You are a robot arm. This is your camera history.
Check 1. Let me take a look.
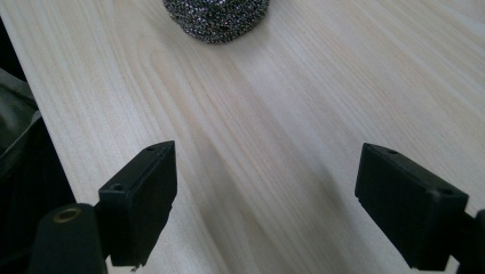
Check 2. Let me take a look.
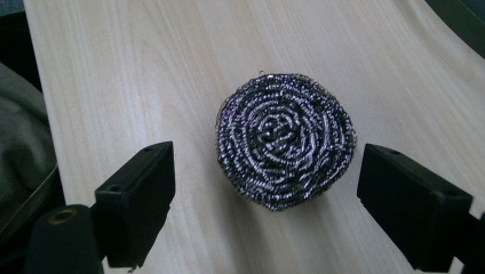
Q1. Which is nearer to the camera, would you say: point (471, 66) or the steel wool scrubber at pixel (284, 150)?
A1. the steel wool scrubber at pixel (284, 150)

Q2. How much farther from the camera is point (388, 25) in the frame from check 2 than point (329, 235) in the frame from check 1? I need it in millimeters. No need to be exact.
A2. 33 millimetres

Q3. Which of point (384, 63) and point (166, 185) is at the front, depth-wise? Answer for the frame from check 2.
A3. point (166, 185)

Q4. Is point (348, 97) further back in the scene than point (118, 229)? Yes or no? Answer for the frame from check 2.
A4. yes

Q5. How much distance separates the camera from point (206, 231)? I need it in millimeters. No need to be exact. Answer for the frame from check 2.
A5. 131 millimetres

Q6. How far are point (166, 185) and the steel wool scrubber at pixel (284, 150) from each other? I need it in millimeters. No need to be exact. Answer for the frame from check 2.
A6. 47 millimetres

